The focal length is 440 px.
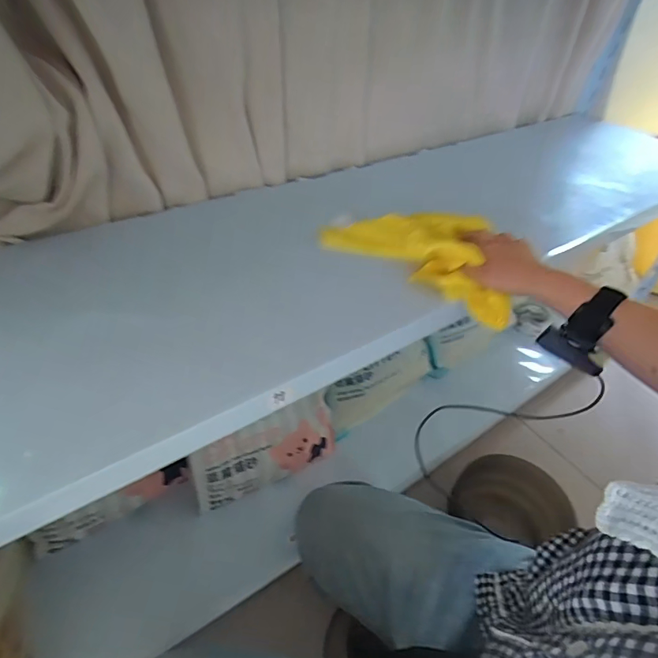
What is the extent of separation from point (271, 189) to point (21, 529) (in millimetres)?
589

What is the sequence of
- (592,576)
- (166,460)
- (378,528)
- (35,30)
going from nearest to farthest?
(592,576) → (166,460) → (35,30) → (378,528)

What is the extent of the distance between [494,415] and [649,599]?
2.737 feet

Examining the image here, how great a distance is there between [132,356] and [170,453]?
23.4cm

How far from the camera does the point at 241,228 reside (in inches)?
29.15

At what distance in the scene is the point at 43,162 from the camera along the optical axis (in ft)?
1.650

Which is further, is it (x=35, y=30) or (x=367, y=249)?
(x=367, y=249)

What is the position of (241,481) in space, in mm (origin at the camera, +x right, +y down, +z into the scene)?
(-150, 260, 752)

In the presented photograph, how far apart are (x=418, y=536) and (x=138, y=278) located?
516 millimetres

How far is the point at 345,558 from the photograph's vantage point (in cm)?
61.4

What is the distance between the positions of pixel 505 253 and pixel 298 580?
59.9 centimetres

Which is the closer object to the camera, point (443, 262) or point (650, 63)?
point (443, 262)

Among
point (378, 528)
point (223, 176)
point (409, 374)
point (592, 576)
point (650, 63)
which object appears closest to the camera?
point (592, 576)

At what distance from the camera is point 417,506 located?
24.12 inches

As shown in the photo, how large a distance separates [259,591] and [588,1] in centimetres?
123.1

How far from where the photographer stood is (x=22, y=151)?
0.481m

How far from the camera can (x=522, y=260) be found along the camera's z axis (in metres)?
0.518

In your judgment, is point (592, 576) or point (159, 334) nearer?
point (592, 576)

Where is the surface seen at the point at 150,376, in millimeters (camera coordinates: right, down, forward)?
(-233, 62, 574)

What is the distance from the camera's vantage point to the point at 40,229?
566mm

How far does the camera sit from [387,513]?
0.594 metres

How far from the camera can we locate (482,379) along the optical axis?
1043 mm

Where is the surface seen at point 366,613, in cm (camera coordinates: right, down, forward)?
(4.8, 36.1, 55.9)
